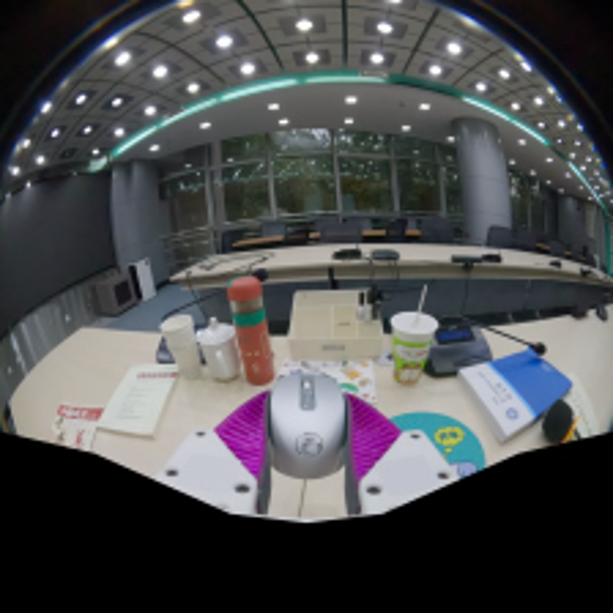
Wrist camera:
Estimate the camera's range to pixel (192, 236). About 16.2 feet
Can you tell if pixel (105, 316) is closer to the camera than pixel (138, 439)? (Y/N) N
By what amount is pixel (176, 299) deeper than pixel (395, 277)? About 6.7 feet
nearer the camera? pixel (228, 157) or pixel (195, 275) Pixel (195, 275)
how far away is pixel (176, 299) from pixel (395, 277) About 11.3 feet
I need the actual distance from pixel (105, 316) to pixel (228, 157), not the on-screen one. About 13.7 feet
